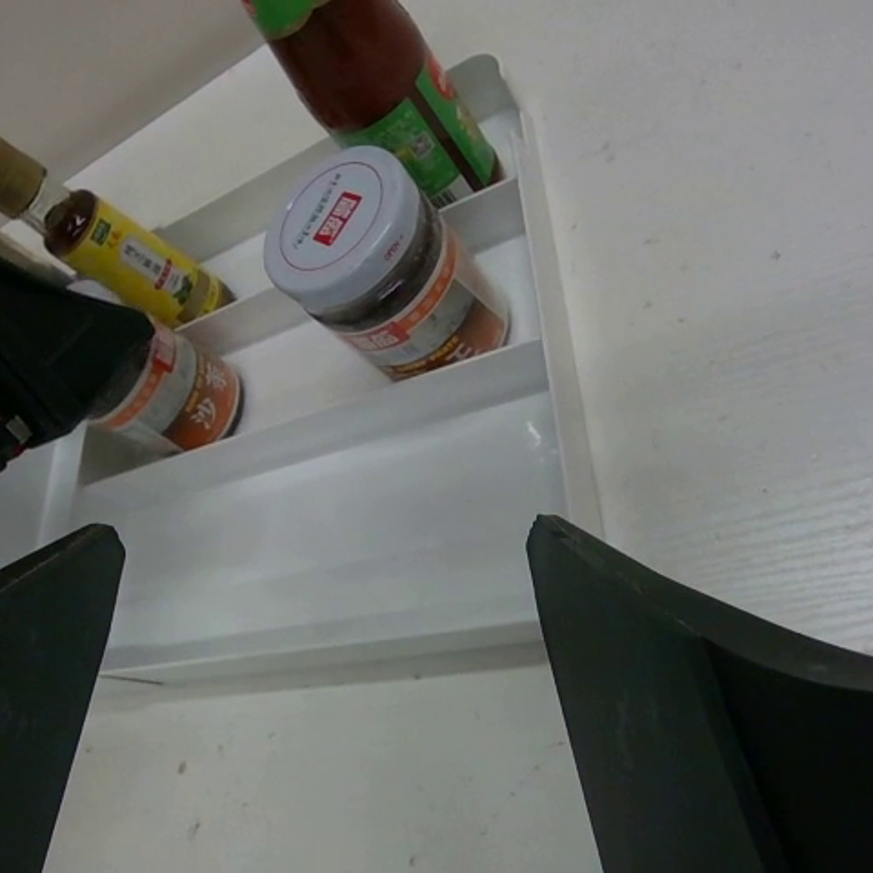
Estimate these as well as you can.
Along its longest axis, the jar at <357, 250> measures 89 mm.
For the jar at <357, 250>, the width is 56 mm.
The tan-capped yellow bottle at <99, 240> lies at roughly 349 mm from the camera.
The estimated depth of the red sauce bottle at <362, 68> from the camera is 262 mm.
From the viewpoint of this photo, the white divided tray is 318 mm away.
